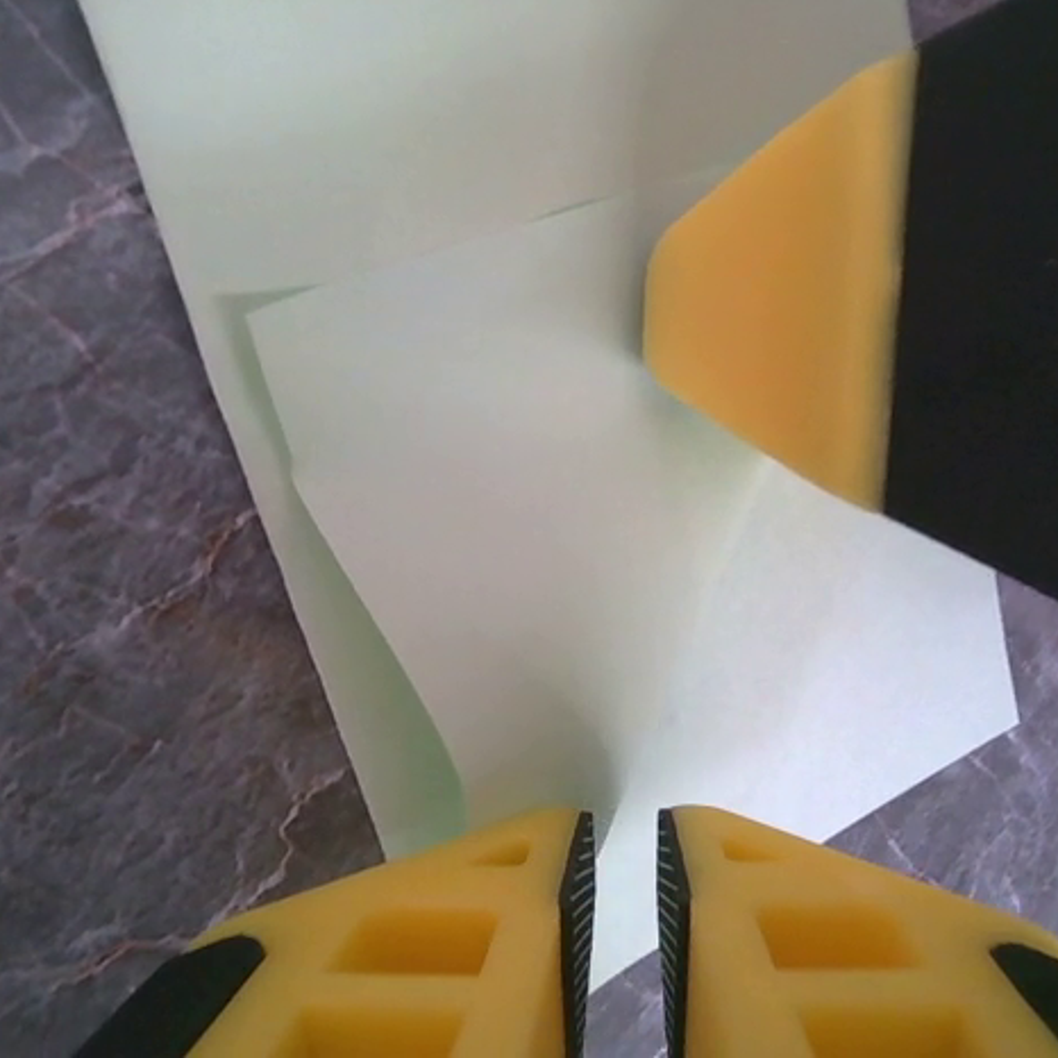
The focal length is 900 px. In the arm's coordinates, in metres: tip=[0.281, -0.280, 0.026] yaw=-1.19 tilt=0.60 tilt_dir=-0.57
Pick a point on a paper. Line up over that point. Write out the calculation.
Paper: pixel (636, 620)
Going straight down, the gripper lands at: (567, 795)
Offset right in the image ≈ 0.010 m
Offset up in the image ≈ 0.021 m
Image right, in the arm's axes = (cos(yaw), sin(yaw)) = (cos(-1.19), sin(-1.19)) = (0.372, -0.928)
Image up, in the arm's axes = (-sin(yaw), cos(yaw)) = (0.928, 0.372)
Move = offset right · image right + offset up · image up = 0.010 · (0.372, -0.928) + 0.021 · (0.928, 0.372) = (0.023, -0.001) m
Goal = tip + move = (0.281, -0.280) + (0.023, -0.001) = (0.304, -0.281) m
Distance to move = √(0.023² + (-0.001)²) = 0.023 m
Lined up to begin with (within 0.02 m)? 0.023 ≥ 0.02, so no
